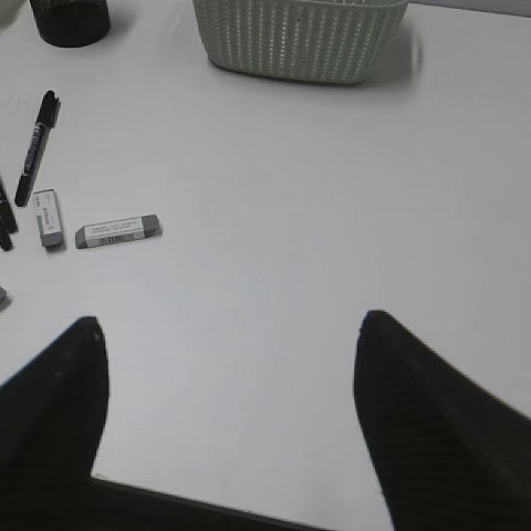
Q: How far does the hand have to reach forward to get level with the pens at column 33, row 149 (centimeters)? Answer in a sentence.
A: Along the tool axis, the pens at column 33, row 149 sits beyond the tool tip by 35.5 centimeters.
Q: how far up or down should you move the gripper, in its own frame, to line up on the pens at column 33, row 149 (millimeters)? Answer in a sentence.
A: For the arm to point straight at the pens at column 33, row 149, its up/down shift in the tool frame is 44 millimeters down.
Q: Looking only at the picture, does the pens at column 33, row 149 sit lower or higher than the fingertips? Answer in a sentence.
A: In the picture, the pens at column 33, row 149 appears higher than the fingertips.
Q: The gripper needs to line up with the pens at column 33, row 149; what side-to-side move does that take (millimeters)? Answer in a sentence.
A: The sideways correction needed to align the end effector with the pens at column 33, row 149 is 162 millimeters left.
